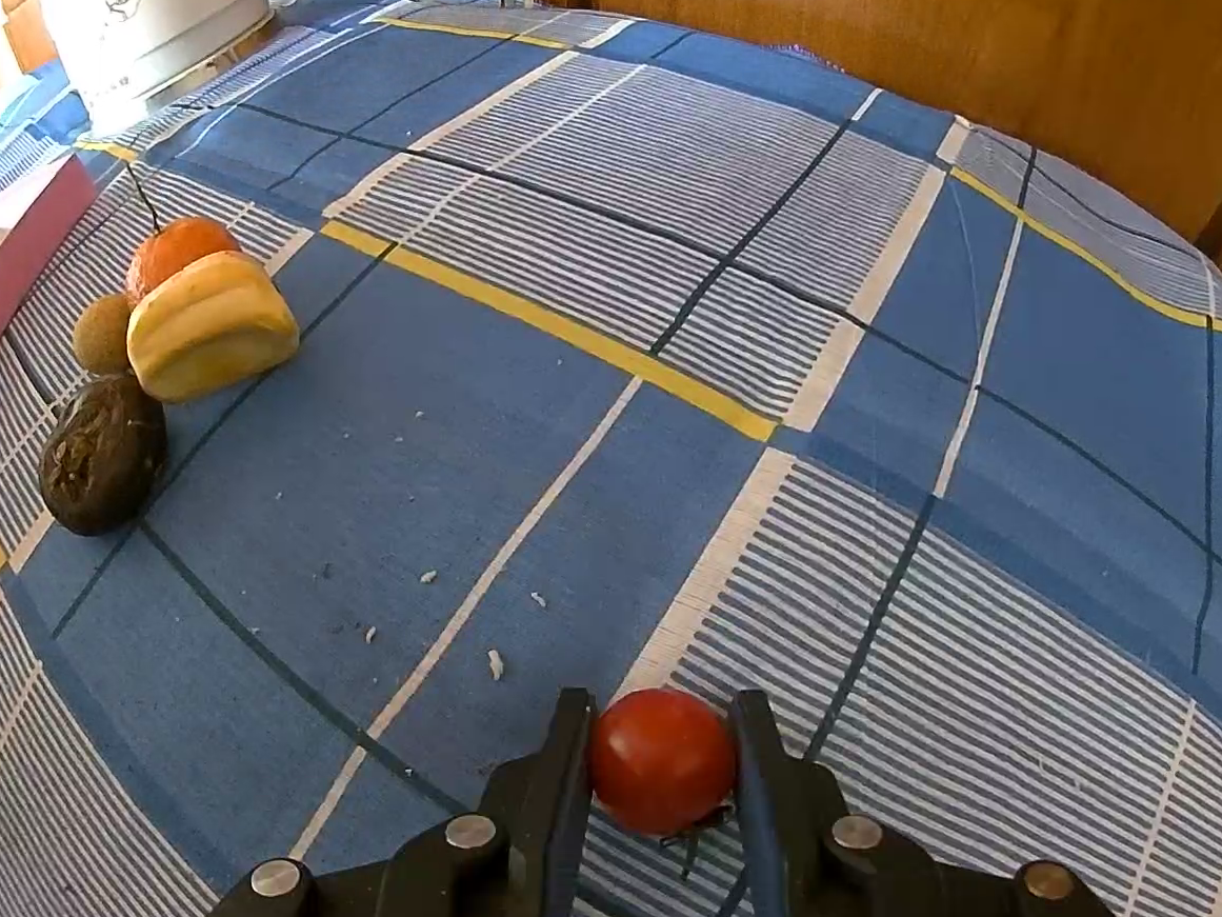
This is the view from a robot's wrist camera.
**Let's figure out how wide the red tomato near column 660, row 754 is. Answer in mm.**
approximately 26 millimetres

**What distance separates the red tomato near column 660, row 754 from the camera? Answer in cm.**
approximately 10.4 centimetres

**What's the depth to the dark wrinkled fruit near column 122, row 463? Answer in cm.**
approximately 12.0 centimetres

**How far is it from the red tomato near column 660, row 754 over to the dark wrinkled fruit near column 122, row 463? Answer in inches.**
approximately 5.8 inches

